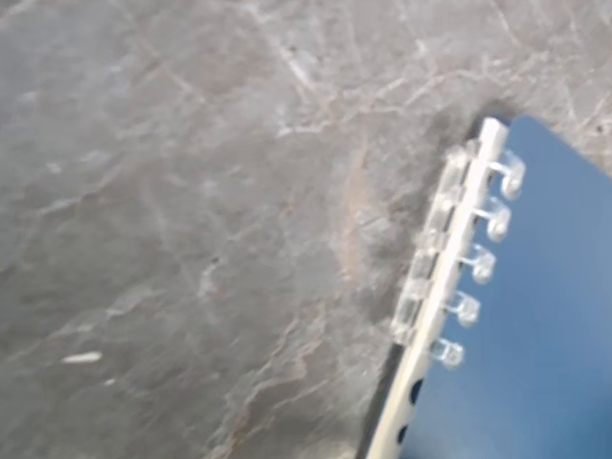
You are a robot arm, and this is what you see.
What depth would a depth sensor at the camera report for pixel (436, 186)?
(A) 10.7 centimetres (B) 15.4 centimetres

A

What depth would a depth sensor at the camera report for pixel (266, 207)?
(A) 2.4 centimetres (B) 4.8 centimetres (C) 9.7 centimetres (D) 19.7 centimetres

C

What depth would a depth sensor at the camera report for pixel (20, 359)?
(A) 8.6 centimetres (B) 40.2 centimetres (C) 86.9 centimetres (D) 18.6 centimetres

A

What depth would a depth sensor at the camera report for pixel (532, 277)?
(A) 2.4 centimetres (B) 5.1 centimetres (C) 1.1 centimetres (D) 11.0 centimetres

D

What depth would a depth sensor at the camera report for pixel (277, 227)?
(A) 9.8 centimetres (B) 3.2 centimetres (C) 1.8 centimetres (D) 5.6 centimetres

A

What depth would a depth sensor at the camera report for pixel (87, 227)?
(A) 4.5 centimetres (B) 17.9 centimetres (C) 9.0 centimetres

C

